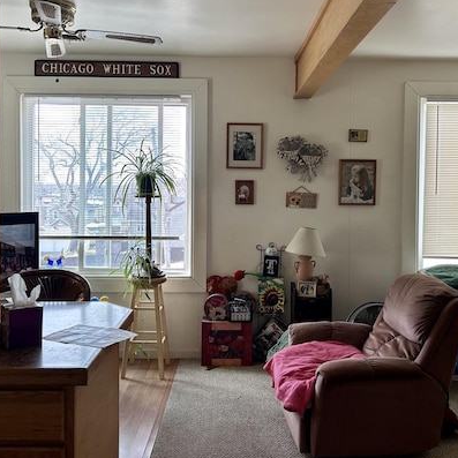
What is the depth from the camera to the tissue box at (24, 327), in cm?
155.1
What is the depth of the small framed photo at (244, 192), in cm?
435.2
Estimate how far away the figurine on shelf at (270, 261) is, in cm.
426.2
